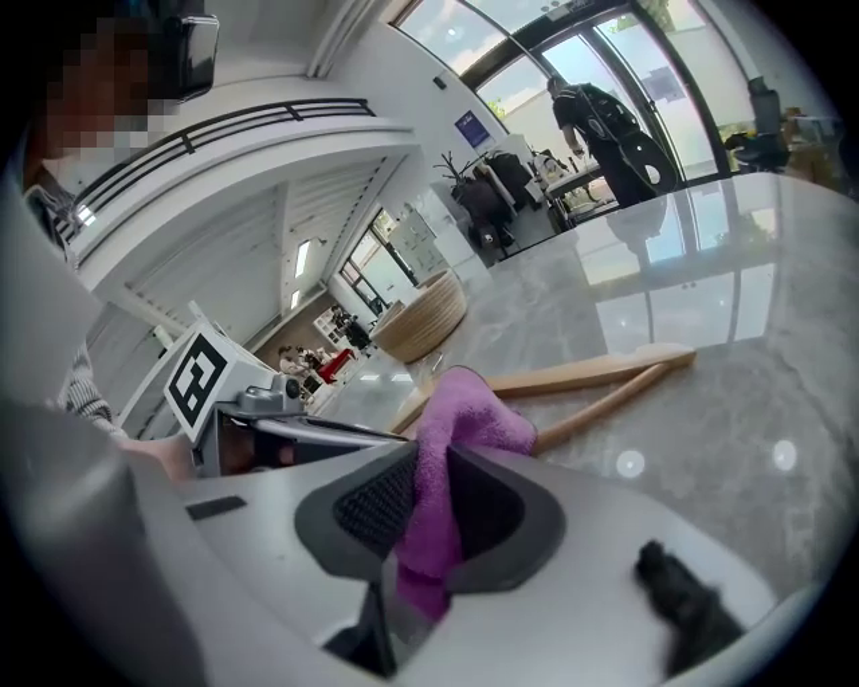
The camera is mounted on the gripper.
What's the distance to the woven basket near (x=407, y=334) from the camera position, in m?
0.356 meters
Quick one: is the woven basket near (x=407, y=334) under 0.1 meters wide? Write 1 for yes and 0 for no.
1
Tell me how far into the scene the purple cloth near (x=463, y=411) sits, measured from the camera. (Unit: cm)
10.9 centimeters
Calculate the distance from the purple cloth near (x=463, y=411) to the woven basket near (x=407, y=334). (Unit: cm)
26.1 centimeters
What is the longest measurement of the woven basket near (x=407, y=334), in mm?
194 millimeters
